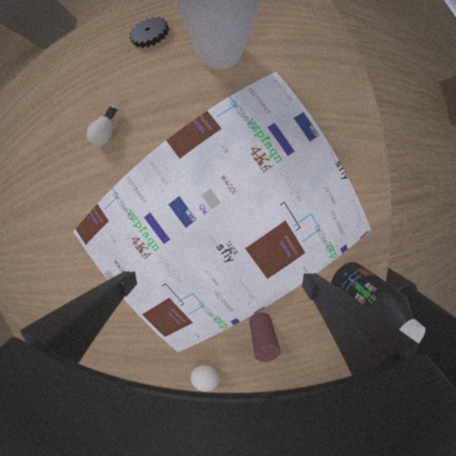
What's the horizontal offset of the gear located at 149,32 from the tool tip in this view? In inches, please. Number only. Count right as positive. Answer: -3.3
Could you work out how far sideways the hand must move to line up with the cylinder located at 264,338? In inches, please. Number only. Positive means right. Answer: 1.6
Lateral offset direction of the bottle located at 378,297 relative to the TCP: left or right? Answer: right
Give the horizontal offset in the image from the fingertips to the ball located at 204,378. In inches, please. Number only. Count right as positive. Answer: -1.0
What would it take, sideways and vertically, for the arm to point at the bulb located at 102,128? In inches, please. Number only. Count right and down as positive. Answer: -4.6, -4.6
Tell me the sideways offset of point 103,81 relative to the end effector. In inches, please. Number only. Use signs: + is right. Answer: -5.6
